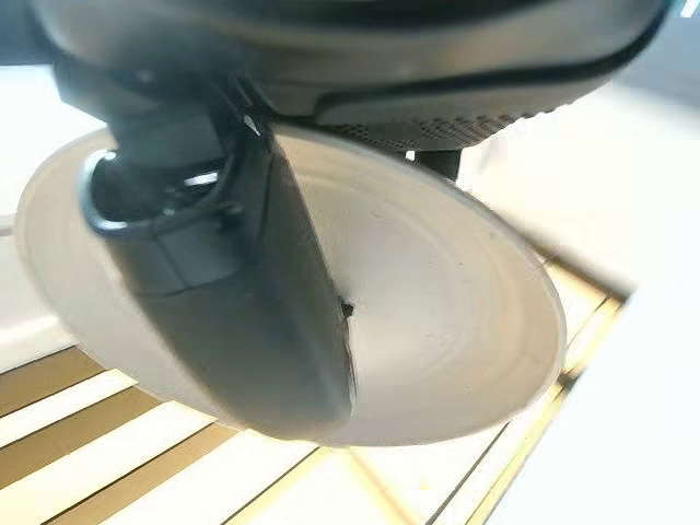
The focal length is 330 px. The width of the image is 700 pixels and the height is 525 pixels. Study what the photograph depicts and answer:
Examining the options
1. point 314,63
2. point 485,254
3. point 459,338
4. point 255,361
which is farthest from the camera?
point 459,338

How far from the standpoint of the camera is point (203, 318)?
66 millimetres

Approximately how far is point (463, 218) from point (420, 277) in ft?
0.136

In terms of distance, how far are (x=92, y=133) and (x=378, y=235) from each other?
0.086 m

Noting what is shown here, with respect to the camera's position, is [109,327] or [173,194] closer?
[173,194]

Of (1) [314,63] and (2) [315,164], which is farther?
(2) [315,164]

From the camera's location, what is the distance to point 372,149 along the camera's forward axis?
0.243 feet

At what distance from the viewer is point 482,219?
3.43 inches

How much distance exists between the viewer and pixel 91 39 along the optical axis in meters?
0.048

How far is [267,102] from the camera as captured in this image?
6.3cm

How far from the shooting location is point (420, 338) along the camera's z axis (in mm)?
158

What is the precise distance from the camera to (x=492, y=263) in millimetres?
103

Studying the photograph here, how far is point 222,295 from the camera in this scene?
6.5cm

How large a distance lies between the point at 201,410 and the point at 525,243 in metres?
0.191

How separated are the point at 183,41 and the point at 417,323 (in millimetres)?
129

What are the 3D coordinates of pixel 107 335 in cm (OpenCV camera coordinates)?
(-12.6, 3.2, 17.2)

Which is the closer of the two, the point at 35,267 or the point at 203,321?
the point at 203,321

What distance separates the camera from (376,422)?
19.4 centimetres

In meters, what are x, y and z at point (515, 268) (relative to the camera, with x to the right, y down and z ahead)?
(0.050, -0.002, 0.099)

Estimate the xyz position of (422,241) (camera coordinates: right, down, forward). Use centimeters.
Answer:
(2.4, -1.1, 11.0)

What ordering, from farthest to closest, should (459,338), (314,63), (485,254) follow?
1. (459,338)
2. (485,254)
3. (314,63)

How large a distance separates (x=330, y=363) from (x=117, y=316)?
0.131 m

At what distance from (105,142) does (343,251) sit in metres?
0.078
